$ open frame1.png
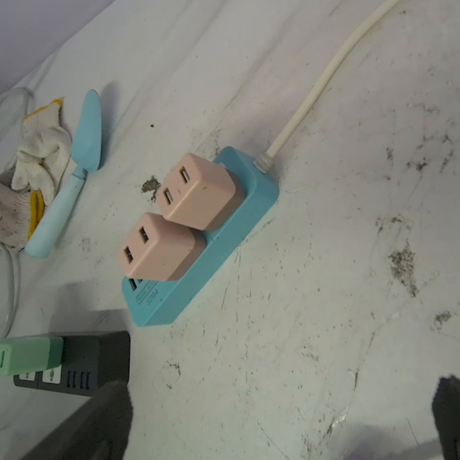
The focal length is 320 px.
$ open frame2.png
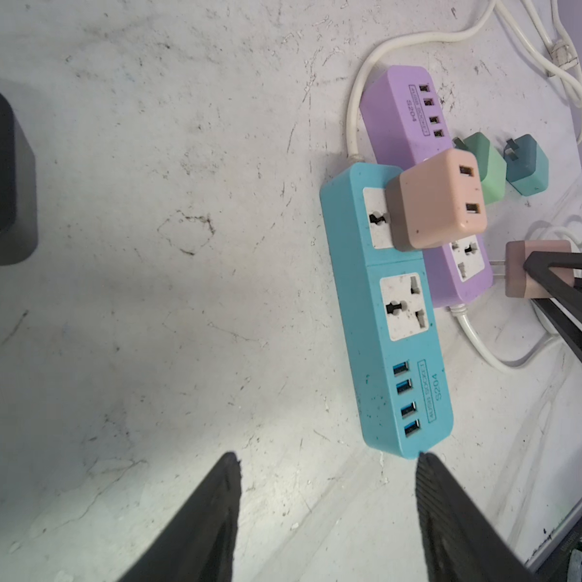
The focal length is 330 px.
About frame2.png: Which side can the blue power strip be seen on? right
